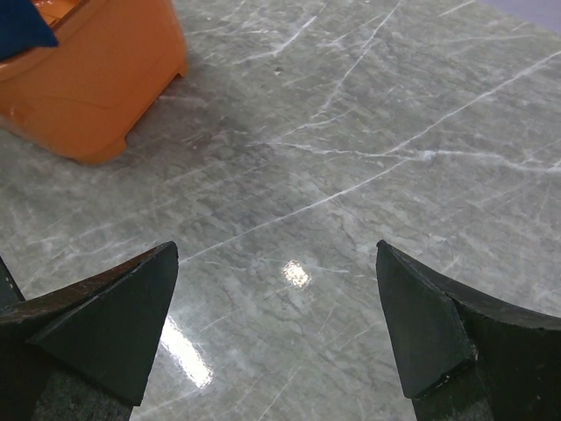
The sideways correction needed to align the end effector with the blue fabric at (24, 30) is 0.208 metres left.
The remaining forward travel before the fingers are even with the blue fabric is 0.203 metres.
